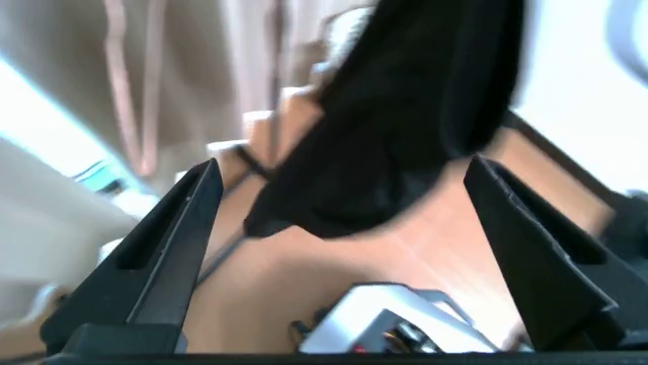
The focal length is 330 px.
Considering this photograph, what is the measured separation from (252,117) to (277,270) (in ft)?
2.051

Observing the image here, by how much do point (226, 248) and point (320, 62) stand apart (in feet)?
2.654

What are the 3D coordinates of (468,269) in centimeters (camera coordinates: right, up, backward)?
(58.1, -34.0, -130.0)

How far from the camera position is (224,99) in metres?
1.022

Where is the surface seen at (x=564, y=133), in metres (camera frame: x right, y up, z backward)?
(1.051, 0.214, -1.416)

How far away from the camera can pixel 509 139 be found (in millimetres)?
1573

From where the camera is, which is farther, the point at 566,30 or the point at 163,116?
the point at 566,30

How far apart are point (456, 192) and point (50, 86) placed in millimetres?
1358

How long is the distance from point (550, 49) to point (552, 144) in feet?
1.528

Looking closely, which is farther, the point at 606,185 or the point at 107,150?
the point at 606,185

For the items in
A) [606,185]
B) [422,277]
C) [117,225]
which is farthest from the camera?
[606,185]

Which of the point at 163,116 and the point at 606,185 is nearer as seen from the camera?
the point at 163,116

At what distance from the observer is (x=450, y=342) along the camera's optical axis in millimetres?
928

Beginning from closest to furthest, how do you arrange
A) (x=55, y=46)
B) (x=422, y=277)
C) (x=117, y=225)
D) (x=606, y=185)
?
(x=55, y=46) → (x=117, y=225) → (x=422, y=277) → (x=606, y=185)

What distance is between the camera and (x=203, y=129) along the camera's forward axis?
1138 millimetres

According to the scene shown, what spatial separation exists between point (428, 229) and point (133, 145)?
107.4 cm

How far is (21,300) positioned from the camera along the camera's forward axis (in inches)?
37.98

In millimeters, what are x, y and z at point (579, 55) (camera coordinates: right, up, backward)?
(925, 457, -1174)

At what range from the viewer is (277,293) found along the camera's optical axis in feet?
3.809

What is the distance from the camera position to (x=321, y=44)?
1.215m

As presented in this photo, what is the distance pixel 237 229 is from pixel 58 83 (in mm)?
758

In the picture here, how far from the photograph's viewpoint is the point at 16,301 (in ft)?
3.112

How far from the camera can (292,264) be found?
1.203 meters
